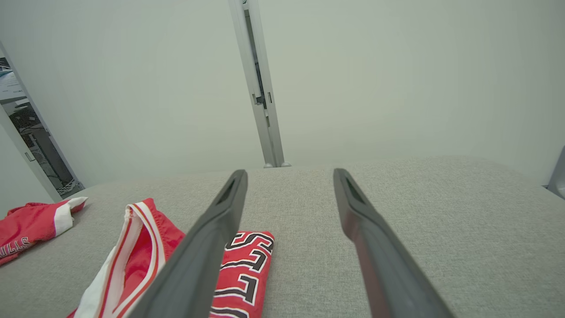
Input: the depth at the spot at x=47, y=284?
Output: I'd say 281 mm.
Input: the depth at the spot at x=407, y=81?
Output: I'd say 636 mm.
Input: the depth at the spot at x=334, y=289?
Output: I'd say 219 mm.
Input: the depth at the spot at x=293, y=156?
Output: I'd say 800 mm.
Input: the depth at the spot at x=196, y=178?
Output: I'd say 515 mm.
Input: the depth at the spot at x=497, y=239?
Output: I'd say 241 mm.
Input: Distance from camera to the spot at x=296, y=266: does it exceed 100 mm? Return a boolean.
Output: true
